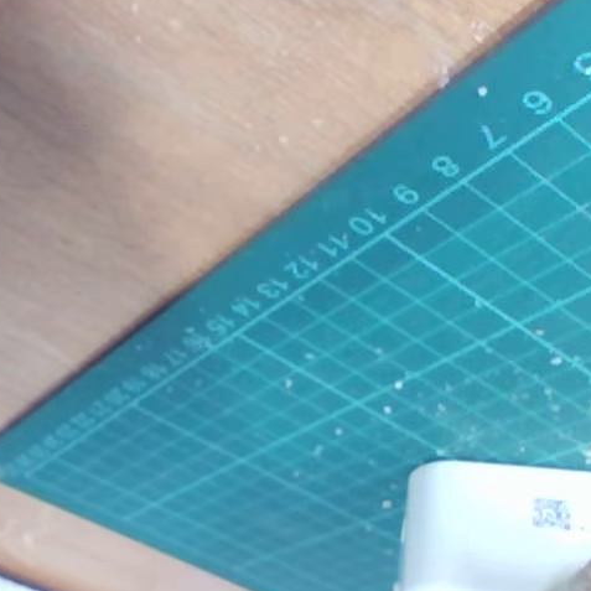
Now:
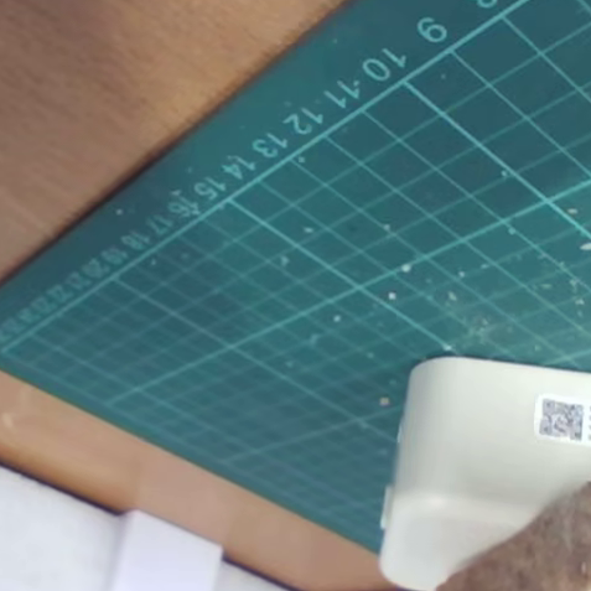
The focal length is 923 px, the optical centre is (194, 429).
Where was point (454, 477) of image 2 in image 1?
[457, 571]
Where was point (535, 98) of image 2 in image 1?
[498, 243]
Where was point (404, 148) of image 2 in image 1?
[389, 286]
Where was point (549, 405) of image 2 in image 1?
[538, 501]
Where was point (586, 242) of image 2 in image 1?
[555, 357]
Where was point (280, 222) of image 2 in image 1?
[284, 350]
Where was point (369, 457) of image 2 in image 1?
[375, 558]
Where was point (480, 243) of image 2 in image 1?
[462, 361]
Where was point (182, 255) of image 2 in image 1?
[196, 382]
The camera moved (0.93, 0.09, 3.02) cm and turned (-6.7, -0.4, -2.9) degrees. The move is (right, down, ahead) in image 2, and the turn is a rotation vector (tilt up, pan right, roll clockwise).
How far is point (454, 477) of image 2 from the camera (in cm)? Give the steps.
Match in image 1: (457, 571)
Lens distortion: small
Corrected for the turn = (457, 571) rotated by (6.7, 0.4, 2.9) degrees = (456, 475)
Shift in x = 456 - 454 = 2 px, too small to triangulate
Depth ~ 31.5 cm
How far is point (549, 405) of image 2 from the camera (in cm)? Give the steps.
Match in image 1: (538, 501)
Lens distortion: small
Corrected for the turn = (538, 501) rotated by (6.7, 0.4, 2.9) degrees = (543, 410)
Shift in x = 543 - 549 = -6 px, too small to triangulate
Depth ~ 31.9 cm
